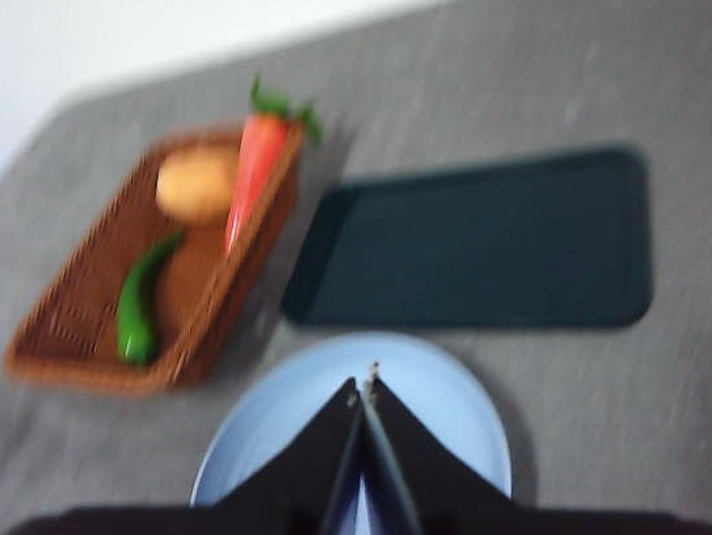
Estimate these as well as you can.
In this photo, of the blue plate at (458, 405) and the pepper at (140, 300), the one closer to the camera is the blue plate.
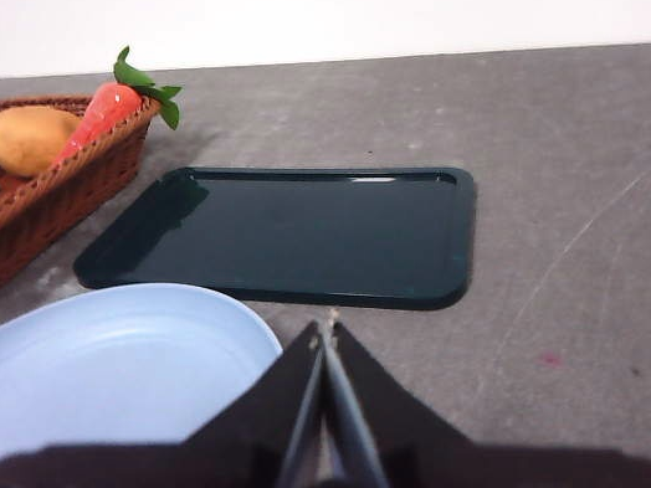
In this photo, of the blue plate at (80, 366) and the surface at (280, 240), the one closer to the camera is the blue plate at (80, 366).
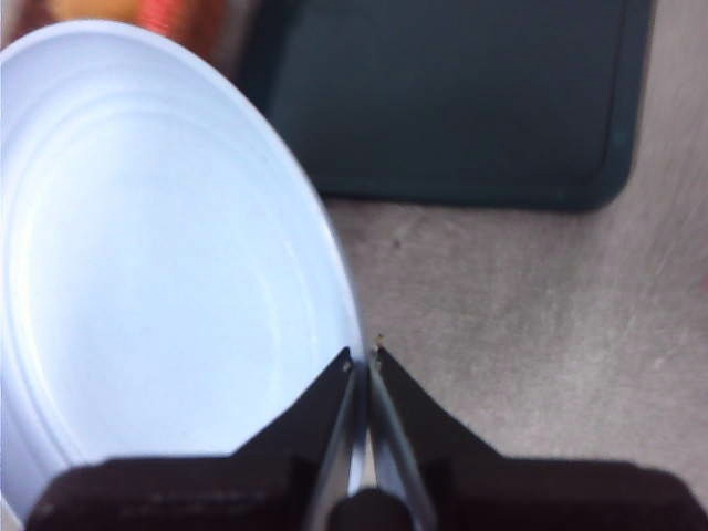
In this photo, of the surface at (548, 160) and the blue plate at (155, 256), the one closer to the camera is the blue plate at (155, 256).
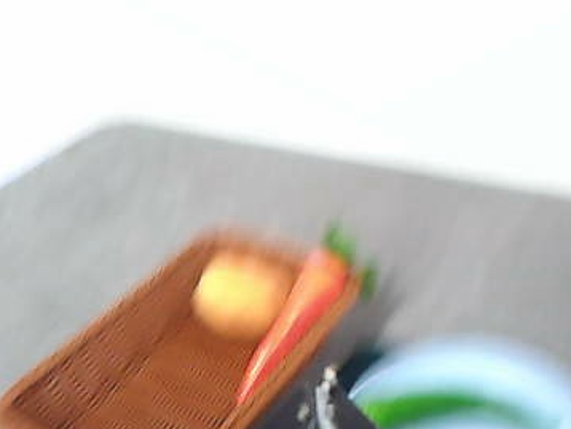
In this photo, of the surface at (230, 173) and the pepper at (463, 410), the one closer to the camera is the pepper at (463, 410).
